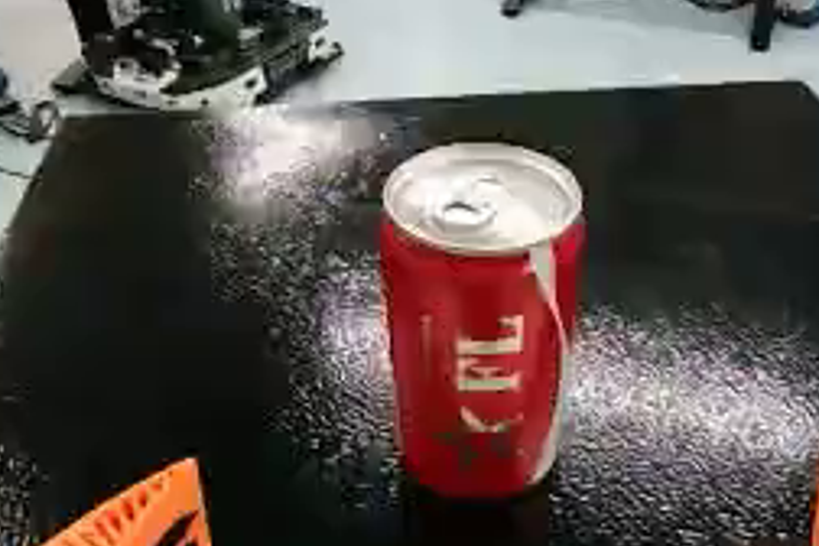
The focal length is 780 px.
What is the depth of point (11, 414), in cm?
27.6
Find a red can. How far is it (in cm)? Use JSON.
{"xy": [482, 219], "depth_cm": 20.9}
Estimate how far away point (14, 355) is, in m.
0.298
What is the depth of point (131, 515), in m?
0.151
